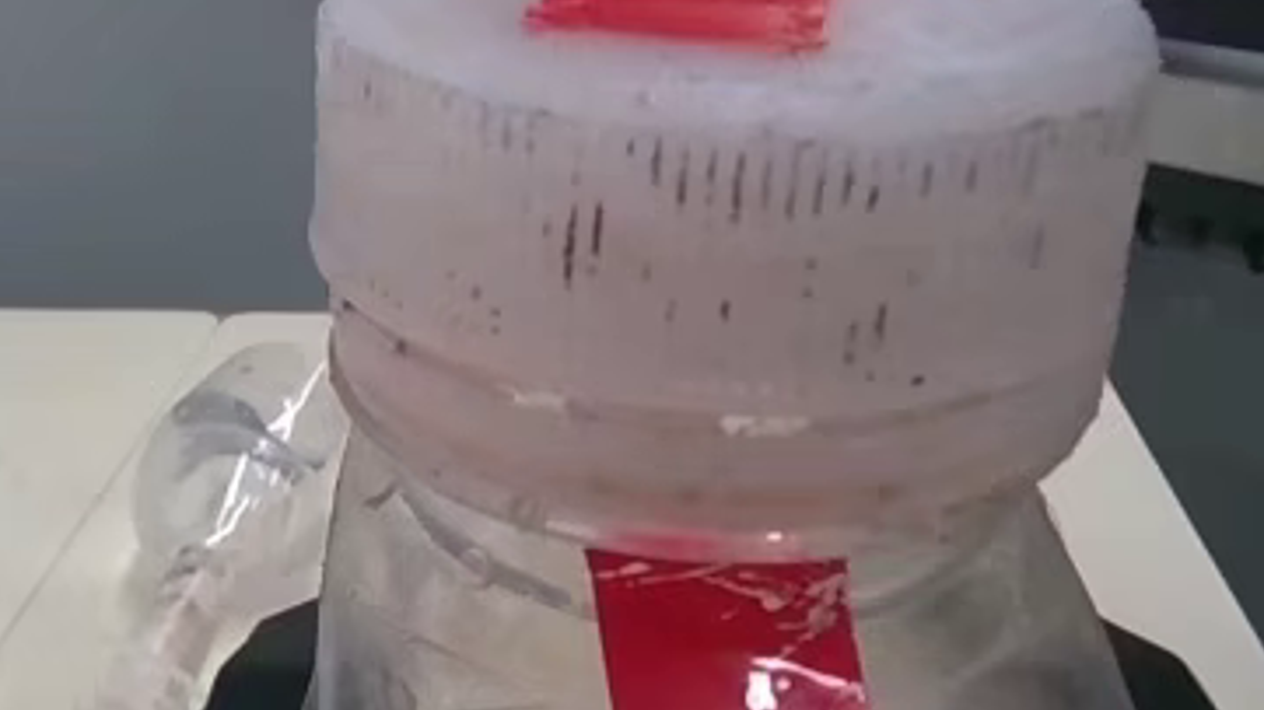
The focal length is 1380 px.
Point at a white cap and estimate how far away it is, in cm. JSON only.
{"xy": [719, 299], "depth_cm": 5.5}
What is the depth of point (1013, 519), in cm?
6.5
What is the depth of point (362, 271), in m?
0.061
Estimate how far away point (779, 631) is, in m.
0.061
